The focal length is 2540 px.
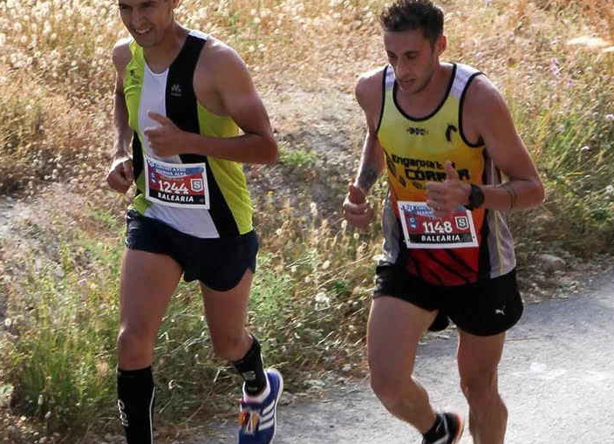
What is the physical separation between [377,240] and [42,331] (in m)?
4.04

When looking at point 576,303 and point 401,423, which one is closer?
point 401,423

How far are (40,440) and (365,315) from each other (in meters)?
3.58

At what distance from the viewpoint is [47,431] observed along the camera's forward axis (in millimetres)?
10448

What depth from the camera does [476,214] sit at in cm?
829

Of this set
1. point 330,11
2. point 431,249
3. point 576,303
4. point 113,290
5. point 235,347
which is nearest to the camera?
point 431,249

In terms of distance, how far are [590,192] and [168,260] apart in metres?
7.34

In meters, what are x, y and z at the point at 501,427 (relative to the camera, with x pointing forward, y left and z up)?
(8.62, -0.66, -0.70)

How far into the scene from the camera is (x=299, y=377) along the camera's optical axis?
12.2 meters

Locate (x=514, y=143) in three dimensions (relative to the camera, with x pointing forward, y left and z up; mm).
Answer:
(7952, -649, 246)

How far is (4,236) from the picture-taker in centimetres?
1273

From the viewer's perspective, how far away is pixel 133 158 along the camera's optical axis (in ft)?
31.4

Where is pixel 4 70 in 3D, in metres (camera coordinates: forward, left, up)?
(15.78, 1.88, 0.95)

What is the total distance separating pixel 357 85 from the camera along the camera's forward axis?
8528mm

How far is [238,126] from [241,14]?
10.4 m

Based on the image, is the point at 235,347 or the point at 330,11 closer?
the point at 235,347

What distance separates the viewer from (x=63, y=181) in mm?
14275

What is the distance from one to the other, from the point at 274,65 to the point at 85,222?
528cm

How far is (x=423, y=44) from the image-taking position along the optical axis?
26.2ft

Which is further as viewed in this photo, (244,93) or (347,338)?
(347,338)

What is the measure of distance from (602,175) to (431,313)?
8137mm

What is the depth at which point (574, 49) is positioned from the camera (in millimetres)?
18867

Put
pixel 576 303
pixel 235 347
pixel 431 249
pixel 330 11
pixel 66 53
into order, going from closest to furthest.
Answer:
pixel 431 249 < pixel 235 347 < pixel 576 303 < pixel 66 53 < pixel 330 11
